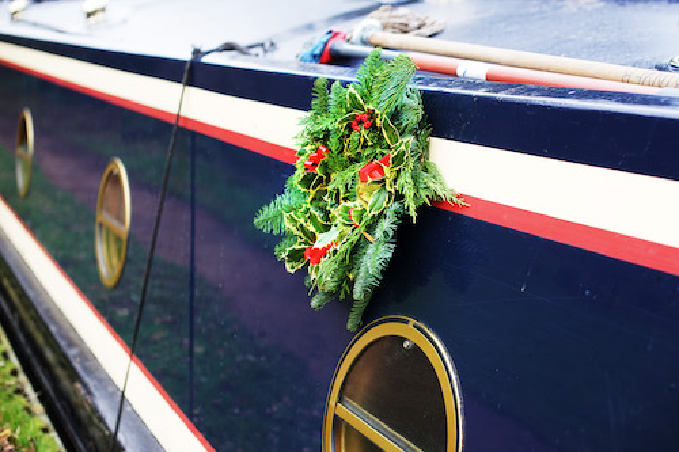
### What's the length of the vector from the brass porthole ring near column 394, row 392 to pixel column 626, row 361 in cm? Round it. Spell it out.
Fifty-one centimetres

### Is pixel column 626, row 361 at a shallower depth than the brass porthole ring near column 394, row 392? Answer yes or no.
Yes

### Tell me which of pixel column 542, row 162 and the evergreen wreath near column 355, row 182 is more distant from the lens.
The evergreen wreath near column 355, row 182

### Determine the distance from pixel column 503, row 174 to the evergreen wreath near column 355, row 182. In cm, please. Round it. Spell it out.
Thirty centimetres

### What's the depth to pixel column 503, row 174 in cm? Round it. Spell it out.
One hundred sixty-three centimetres

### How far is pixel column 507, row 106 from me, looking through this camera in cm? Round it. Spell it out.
One hundred sixty centimetres

